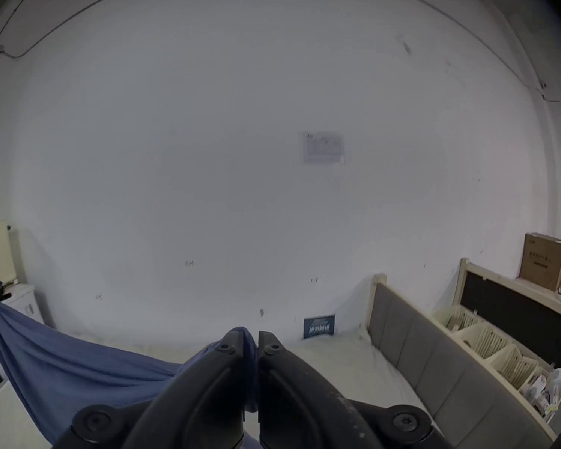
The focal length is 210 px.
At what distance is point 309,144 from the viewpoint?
96.7 cm

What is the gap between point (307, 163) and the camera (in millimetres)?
975

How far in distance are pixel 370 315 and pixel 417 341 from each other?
0.398 metres

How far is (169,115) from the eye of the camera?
85.7 centimetres

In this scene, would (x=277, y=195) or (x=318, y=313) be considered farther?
(x=318, y=313)

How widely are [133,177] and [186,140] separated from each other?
323mm

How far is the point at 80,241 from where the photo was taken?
845 mm

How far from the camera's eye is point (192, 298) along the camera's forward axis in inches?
37.81

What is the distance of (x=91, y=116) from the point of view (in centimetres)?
77.7

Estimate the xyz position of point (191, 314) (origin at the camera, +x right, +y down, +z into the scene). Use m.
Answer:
(-0.453, 0.462, 0.965)

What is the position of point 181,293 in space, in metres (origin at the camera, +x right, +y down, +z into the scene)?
(-0.493, 0.343, 0.951)

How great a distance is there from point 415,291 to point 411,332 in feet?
1.960

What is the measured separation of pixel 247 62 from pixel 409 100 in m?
0.946

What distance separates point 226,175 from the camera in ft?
3.056

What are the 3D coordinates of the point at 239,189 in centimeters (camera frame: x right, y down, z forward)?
(-18.1, -16.2, 94.7)

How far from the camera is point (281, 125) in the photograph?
36.97 inches

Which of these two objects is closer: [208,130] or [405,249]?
[208,130]

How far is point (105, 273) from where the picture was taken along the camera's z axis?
2.899 feet

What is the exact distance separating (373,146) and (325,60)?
0.528 m

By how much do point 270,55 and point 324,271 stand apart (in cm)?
114.2

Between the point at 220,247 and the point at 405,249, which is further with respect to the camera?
the point at 405,249
